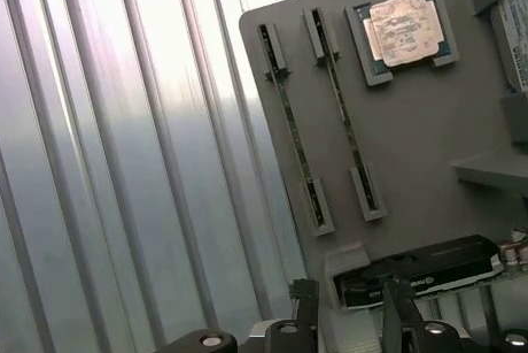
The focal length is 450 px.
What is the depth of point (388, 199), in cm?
31.5
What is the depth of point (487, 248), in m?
0.26
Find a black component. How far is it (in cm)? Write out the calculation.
Position in the image: (431, 268)
Endpoints: (339, 293), (497, 251)
Span in the image = √((497 - 339)² + (293 - 251)²) = 163 px
Actual span ≈ 9.1 cm
Distance = focal length × actual span / span in the image = 450 × 9.1 / 163 = 25.1 cm
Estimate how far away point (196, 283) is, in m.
0.32
